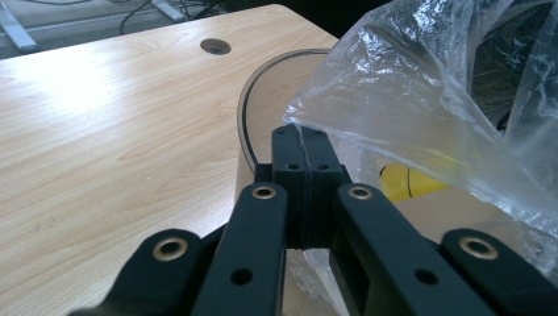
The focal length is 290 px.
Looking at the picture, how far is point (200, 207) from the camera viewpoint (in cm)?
27.3

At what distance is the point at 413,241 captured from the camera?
5.9 cm

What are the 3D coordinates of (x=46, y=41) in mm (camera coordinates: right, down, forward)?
(-1062, -533, 1296)

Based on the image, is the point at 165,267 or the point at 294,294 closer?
the point at 165,267

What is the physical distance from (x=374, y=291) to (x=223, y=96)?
359 millimetres

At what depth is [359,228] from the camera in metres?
0.065

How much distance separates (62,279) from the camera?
21.0 cm

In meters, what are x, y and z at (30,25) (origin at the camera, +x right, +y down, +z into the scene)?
(-1.162, -0.621, 1.331)

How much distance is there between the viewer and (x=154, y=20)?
159.2 cm

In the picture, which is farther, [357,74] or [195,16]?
[195,16]

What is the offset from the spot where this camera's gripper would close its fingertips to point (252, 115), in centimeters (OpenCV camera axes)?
(-1.9, -1.8, 4.4)

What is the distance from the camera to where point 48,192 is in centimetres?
24.9

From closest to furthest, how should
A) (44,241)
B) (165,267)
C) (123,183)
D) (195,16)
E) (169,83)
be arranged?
(165,267)
(44,241)
(123,183)
(169,83)
(195,16)

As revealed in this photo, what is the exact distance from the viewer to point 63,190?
253mm

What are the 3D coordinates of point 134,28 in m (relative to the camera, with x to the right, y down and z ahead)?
(-0.768, -0.692, 1.512)

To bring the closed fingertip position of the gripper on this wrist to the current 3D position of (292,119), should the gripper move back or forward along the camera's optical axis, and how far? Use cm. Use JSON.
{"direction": "forward", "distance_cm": 2.5}

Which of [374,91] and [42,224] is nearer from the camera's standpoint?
[374,91]

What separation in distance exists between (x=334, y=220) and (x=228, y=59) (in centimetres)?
41.3

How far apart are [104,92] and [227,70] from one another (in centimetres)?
16.6

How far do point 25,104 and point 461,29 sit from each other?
1.297 ft

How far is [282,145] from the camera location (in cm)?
10.2

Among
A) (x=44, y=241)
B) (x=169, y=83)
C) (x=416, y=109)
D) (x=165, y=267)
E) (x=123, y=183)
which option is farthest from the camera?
(x=169, y=83)

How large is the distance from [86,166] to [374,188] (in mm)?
287

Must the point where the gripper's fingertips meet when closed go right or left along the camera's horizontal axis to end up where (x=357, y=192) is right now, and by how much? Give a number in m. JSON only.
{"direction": "right", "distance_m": 0.017}

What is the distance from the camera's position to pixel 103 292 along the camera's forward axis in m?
0.211

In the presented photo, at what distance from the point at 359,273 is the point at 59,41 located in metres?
1.720

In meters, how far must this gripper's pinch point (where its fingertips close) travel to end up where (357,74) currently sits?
0.061
